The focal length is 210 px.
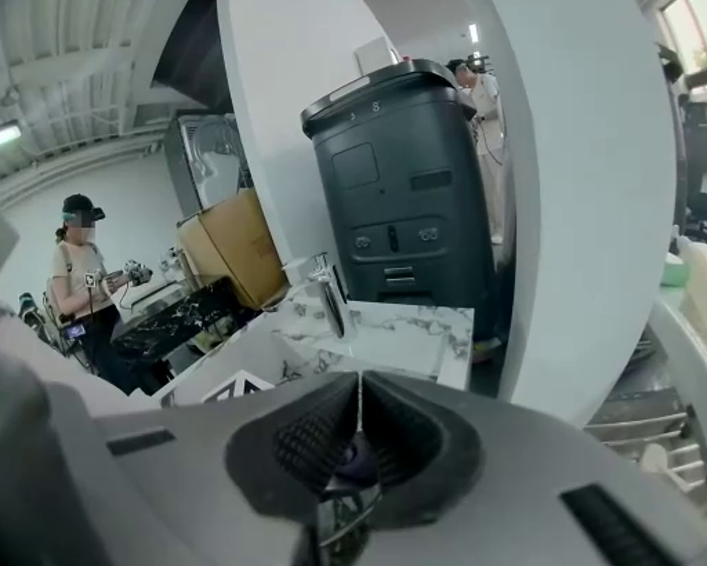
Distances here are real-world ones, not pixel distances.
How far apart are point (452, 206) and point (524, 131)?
1.113ft

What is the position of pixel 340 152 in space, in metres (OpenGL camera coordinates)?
(-0.044, 0.415, -0.593)

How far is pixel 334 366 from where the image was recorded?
386 millimetres

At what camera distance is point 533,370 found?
288 mm

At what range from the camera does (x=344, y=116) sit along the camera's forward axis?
20.75 inches

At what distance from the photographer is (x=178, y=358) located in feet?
4.17

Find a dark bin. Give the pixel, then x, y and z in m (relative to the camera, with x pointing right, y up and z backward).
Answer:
(401, 187), at (0.137, 0.276, -0.556)

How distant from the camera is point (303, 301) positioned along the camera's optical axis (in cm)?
49.7

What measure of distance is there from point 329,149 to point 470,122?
0.46 m

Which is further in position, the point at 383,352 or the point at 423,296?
the point at 423,296

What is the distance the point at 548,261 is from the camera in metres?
0.21

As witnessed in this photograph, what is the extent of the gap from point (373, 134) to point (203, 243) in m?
0.74

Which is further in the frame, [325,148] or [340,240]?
[340,240]

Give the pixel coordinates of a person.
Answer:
(82,280)

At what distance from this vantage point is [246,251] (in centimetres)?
78.9

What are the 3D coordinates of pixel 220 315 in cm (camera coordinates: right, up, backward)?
(-54.5, -13.8, -77.3)

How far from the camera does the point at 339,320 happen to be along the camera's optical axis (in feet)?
1.21

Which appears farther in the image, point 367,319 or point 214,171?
point 214,171

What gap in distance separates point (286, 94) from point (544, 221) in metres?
1.08
